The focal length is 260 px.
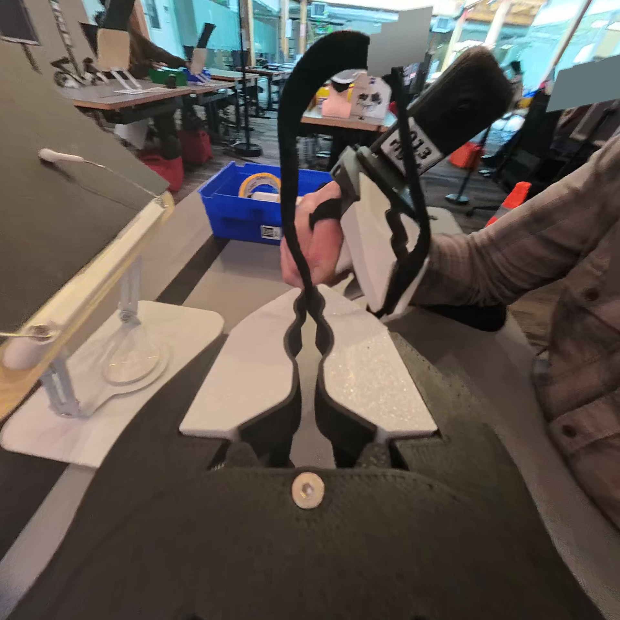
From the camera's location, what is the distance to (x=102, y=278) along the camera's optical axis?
198 mm

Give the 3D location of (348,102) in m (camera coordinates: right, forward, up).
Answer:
(0.234, 1.590, 1.268)

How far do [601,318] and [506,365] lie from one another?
0.14m

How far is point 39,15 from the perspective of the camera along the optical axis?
166.35 inches

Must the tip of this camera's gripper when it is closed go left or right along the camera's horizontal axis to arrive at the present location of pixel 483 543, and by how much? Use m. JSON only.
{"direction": "right", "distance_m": 0.028}

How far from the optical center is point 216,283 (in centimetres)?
47.2

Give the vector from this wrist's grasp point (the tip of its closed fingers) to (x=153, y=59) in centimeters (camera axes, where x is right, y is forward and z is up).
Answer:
(-160.4, 251.8, 255.4)

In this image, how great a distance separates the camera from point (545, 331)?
1.47m

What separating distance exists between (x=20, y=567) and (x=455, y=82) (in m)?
0.47

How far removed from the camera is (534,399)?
35.2 centimetres

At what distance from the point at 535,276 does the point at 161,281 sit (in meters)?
0.58

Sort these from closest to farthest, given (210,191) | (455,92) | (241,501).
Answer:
(241,501), (455,92), (210,191)

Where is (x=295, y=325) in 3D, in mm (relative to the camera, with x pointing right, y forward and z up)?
(-5, 98, -6)

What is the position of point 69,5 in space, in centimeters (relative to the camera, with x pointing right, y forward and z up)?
(-393.4, 426.2, 499.2)

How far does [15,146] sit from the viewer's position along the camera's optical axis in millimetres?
215

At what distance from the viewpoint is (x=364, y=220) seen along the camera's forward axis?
0.445ft

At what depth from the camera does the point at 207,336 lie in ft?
1.24

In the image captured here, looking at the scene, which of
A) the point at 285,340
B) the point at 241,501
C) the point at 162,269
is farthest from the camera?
the point at 162,269

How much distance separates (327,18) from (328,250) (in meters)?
7.33

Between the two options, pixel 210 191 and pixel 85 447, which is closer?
pixel 85 447

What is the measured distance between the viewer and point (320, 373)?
7.8 centimetres

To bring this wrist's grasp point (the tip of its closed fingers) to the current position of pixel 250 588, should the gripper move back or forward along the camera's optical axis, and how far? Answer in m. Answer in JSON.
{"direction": "back", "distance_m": 0.104}

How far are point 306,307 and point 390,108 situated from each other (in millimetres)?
2862

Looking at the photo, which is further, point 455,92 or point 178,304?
point 178,304

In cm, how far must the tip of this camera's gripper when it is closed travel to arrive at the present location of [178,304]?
35.5

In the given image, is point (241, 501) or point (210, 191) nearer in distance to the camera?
point (241, 501)

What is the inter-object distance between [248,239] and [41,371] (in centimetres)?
45.6
